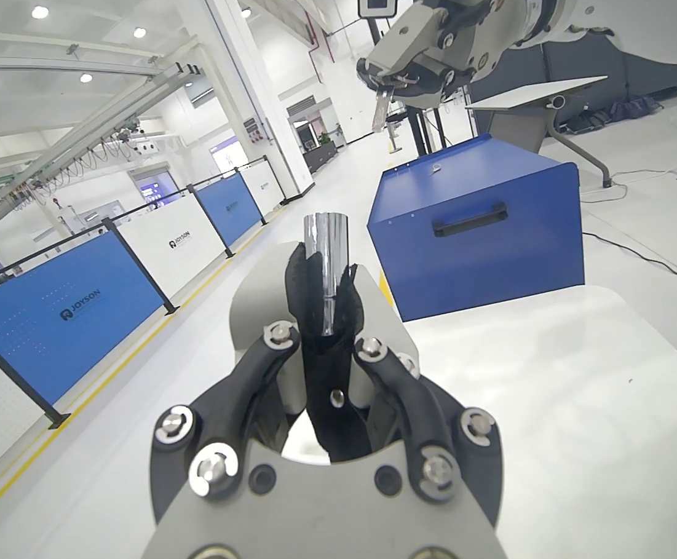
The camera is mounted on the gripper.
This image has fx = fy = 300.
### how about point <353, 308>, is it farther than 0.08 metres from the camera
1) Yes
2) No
1) Yes

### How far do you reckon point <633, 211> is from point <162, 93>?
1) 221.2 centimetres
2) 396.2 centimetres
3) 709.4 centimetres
3) 709.4 centimetres

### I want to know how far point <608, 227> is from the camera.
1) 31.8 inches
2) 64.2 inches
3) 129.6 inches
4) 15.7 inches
2) 64.2 inches

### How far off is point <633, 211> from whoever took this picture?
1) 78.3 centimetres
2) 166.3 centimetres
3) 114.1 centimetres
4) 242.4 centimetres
2) 166.3 centimetres

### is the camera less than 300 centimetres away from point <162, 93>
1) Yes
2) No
2) No

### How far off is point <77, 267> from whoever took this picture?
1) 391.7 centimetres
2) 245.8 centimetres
2) 245.8 centimetres

